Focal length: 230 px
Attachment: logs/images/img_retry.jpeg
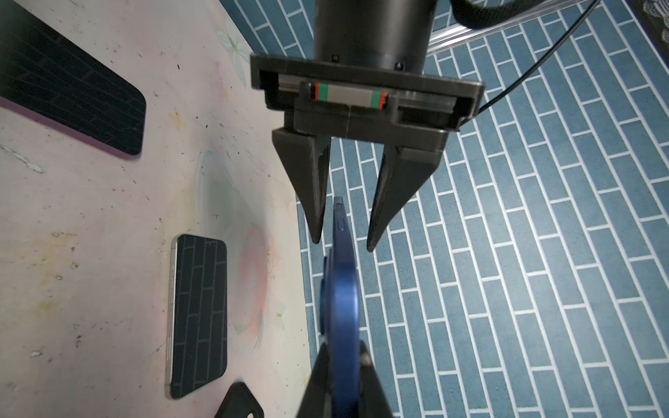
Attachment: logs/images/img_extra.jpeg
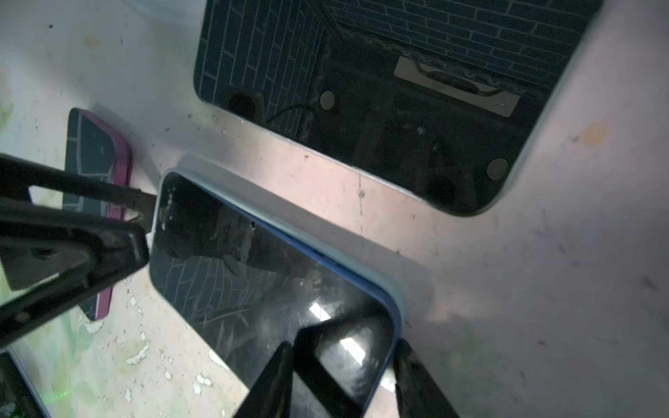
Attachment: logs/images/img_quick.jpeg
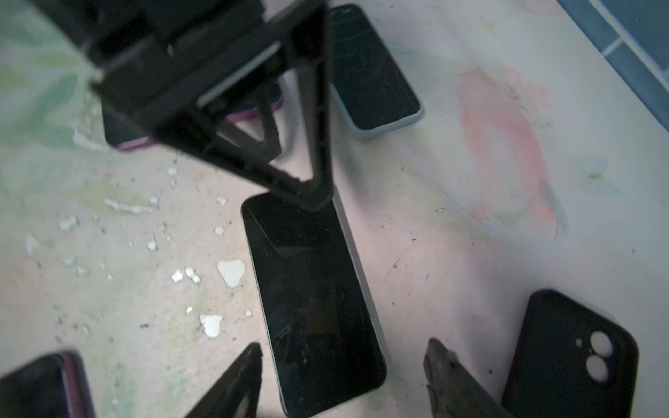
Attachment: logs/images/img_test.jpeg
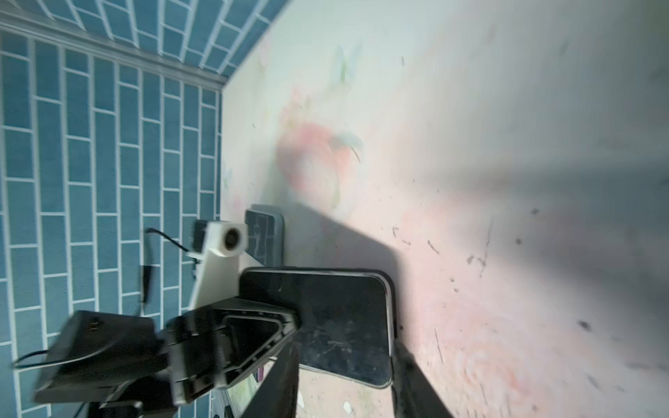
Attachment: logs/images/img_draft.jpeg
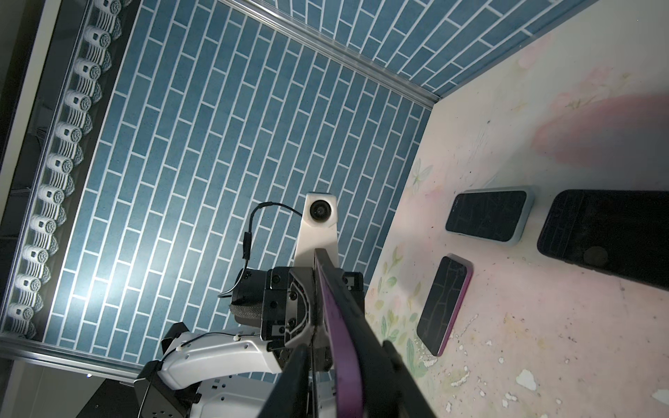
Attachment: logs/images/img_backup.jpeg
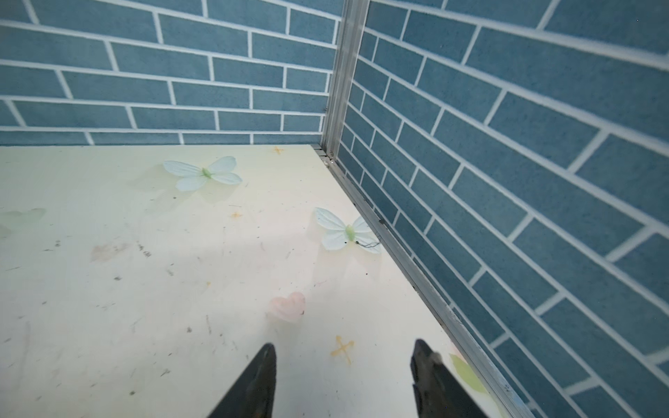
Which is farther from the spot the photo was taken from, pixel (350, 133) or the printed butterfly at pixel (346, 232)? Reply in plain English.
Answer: Of pixel (350, 133) and the printed butterfly at pixel (346, 232), the one with the larger depth is pixel (350, 133).
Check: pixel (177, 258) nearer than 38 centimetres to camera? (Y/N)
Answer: Y
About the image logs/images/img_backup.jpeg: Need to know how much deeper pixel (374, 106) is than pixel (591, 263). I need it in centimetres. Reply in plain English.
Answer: The front-to-back separation from pixel (591, 263) back to pixel (374, 106) is 22.9 centimetres.
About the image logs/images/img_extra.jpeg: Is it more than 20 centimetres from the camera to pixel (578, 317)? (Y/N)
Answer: N
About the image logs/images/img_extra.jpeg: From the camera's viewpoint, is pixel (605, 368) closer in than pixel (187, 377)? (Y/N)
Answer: Y
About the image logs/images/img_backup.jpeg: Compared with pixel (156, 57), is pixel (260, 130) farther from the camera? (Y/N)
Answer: Y
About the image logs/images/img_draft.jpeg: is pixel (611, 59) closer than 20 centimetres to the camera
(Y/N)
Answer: N
